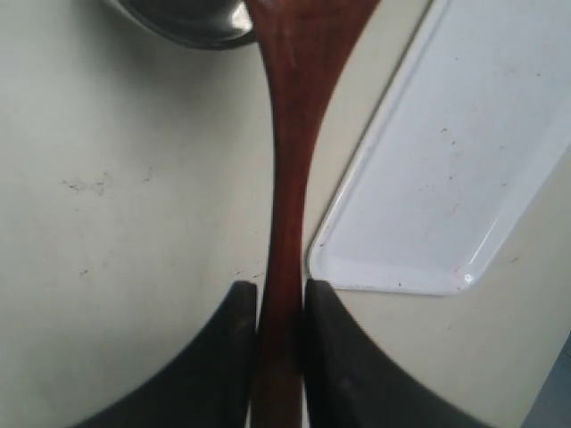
For the surface at <24, 87> versus the surface at <157, 390>, closer to the camera is the surface at <157, 390>.
For the surface at <17, 209> versus the surface at <67, 353>, closer to the camera is the surface at <17, 209>.
For the surface at <54, 341> versus the surface at <289, 18>, closer to the camera is the surface at <289, 18>.
Relative to the camera, the surface at <159, 39> sits at a depth of 193 millimeters.
